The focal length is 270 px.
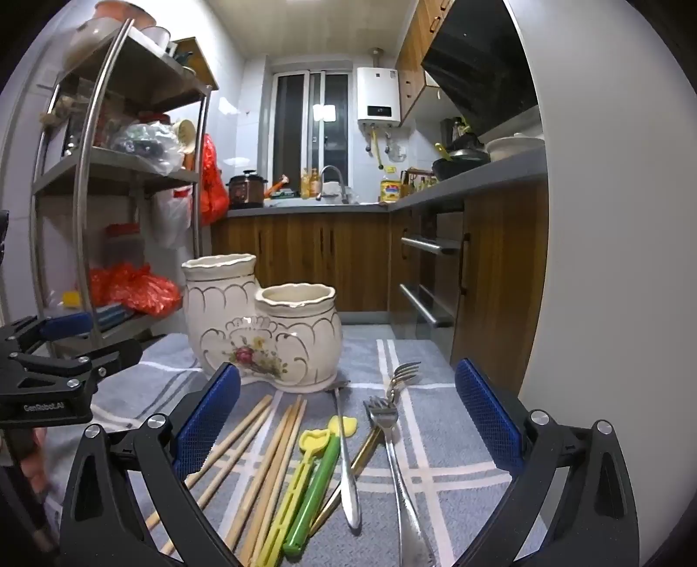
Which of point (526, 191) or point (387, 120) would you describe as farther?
point (387, 120)

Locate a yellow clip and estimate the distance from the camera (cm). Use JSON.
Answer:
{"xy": [301, 476], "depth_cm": 14.6}

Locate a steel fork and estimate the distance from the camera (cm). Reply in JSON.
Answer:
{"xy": [390, 452], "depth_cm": 17.2}

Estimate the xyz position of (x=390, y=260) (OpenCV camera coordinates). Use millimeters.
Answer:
(259, -181, 1697)

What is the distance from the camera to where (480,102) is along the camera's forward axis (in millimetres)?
1012

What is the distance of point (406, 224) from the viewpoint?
4.067 feet

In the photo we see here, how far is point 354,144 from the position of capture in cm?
202.9

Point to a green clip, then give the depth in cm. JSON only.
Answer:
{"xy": [314, 493], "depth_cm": 13.1}

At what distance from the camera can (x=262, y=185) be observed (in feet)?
5.841

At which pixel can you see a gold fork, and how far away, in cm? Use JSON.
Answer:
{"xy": [403, 377], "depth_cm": 27.5}

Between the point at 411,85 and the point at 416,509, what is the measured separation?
2.056 meters

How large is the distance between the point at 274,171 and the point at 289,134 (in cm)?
37.2

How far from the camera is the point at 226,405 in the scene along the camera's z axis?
0.093 meters

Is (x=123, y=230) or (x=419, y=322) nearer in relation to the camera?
(x=123, y=230)

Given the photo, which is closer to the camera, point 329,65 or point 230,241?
point 230,241

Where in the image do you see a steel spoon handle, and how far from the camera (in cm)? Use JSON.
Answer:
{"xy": [346, 462], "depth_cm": 16.0}

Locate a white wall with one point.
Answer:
[610,262]

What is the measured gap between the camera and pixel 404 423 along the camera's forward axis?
208 millimetres

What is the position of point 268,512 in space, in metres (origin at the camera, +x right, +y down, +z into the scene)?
(-0.049, 0.136, 0.115)

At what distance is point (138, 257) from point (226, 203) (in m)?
0.826

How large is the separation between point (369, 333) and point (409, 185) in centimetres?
113.8

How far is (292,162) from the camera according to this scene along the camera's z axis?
216.3 centimetres

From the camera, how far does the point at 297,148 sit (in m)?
2.135
